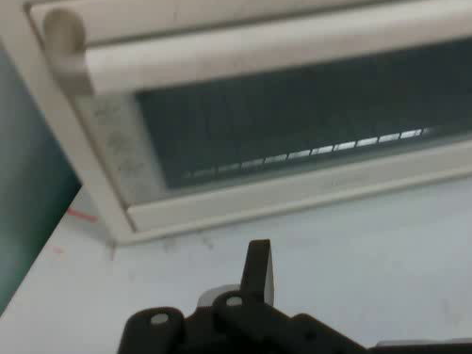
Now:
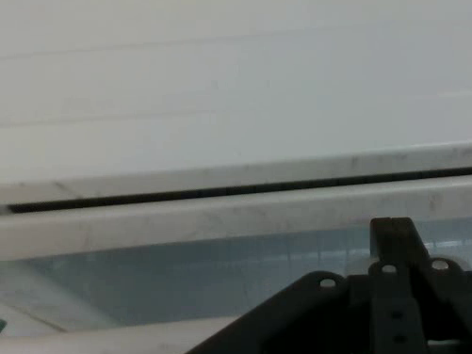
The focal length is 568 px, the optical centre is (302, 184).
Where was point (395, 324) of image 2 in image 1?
on the gripper
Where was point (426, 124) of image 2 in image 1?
out of view
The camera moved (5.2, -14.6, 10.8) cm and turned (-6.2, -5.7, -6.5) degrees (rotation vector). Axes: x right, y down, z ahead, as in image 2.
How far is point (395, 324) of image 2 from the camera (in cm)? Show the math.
Same point in image 1: it moves with the camera, so can't triangulate
Depth ≈ 11.6 cm
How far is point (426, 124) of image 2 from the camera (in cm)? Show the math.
Same point in image 1: out of view, so can't triangulate
Depth ≈ 17.5 cm
